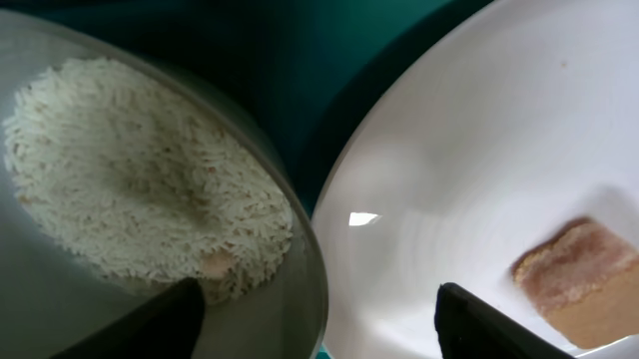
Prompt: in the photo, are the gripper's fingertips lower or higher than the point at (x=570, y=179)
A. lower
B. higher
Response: A

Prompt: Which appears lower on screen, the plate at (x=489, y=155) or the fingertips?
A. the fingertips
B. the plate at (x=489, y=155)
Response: A

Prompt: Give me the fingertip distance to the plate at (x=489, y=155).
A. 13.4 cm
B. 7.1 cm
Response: B

